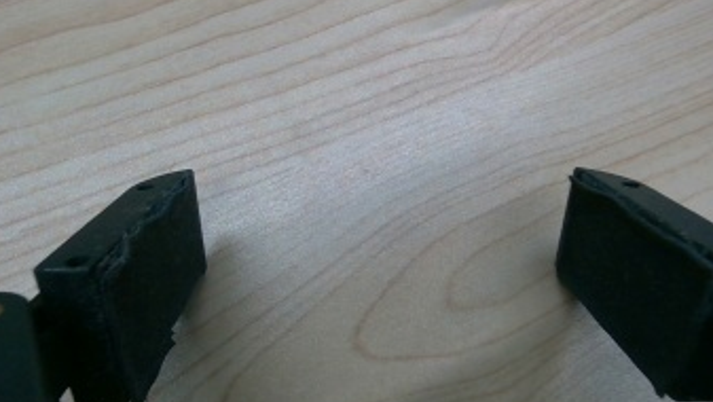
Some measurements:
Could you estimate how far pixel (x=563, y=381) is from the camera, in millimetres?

91 millimetres.

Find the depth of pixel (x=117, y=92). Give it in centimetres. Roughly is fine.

12 centimetres.

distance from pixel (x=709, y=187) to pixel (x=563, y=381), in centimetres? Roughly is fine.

6 centimetres.

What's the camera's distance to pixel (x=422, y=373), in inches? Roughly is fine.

4 inches.

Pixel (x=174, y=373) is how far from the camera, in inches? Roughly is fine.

4 inches.

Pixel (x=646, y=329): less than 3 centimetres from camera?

No.

